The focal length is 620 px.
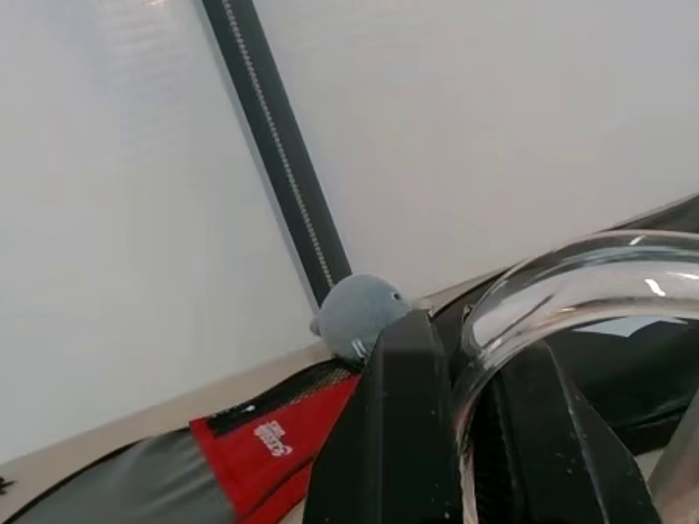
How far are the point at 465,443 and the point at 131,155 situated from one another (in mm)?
705

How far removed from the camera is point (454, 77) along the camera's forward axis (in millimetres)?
729

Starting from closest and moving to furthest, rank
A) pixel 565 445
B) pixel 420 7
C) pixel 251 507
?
pixel 565 445 → pixel 251 507 → pixel 420 7

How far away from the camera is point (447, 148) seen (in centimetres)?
74.4

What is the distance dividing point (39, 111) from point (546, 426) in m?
0.737

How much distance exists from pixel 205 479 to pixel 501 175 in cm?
52.8

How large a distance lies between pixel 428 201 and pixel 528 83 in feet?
0.612

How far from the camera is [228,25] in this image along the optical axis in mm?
700

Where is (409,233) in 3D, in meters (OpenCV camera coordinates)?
(0.075, -0.035, 0.755)

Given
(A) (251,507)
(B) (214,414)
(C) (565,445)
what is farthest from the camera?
(B) (214,414)

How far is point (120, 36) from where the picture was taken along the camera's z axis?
0.696 meters

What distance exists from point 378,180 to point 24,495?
47.7cm

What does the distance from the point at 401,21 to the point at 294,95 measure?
0.493 feet

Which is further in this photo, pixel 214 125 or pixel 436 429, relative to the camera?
pixel 214 125

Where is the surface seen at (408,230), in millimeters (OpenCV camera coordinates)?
(73, -39, 754)

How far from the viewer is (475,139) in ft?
2.443

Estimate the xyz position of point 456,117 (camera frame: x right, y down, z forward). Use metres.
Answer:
(0.129, -0.173, 0.739)

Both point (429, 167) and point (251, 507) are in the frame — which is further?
point (429, 167)

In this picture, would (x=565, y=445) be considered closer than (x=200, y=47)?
Yes

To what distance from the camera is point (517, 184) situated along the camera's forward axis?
2.483ft

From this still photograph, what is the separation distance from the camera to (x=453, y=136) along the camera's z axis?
0.742m

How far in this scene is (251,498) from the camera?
338 mm

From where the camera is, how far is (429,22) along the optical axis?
715 millimetres
